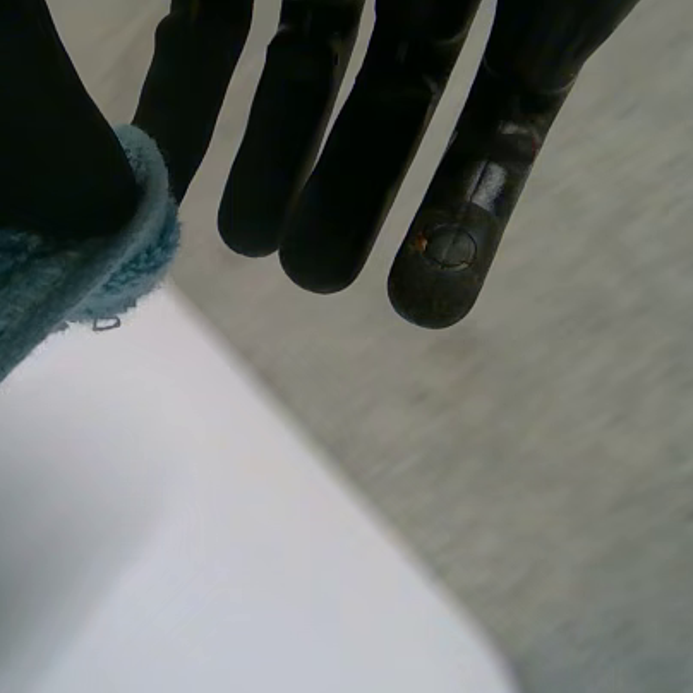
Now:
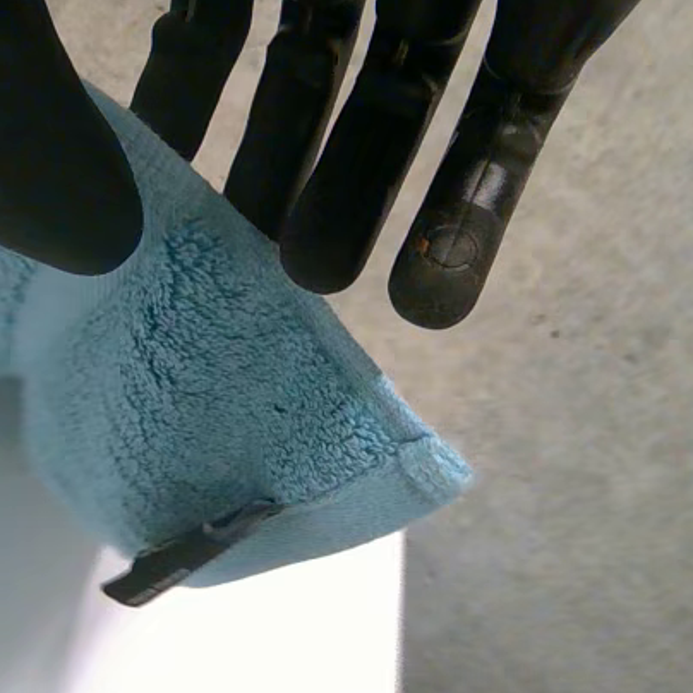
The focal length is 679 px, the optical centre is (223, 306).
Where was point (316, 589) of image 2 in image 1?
out of view
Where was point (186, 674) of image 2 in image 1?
out of view
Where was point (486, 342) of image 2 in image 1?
[627, 533]
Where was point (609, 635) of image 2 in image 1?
out of view
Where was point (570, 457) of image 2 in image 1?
out of view
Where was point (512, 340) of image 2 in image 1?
[660, 534]
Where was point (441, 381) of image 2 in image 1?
[565, 576]
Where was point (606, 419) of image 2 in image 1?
out of view
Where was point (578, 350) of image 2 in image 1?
out of view
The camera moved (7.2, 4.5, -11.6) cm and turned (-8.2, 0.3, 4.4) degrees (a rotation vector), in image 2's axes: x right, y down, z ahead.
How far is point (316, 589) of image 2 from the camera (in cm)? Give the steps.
In image 1: out of view, so can't triangulate
Depth by eye ≈ 48.8 cm
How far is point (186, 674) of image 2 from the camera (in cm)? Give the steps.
In image 1: out of view, so can't triangulate
Depth by eye ≈ 37.2 cm
